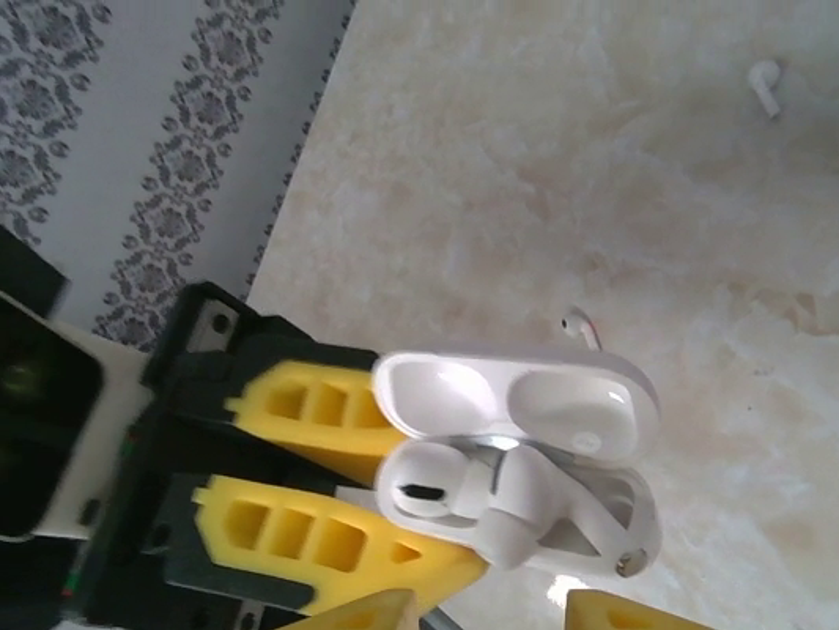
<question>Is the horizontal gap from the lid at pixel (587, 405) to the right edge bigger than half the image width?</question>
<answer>No.</answer>
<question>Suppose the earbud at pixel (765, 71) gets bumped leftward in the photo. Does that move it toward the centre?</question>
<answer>Yes.</answer>
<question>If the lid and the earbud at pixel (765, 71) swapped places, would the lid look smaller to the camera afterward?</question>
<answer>Yes.</answer>
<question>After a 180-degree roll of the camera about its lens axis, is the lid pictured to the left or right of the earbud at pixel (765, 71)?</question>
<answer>Right.</answer>
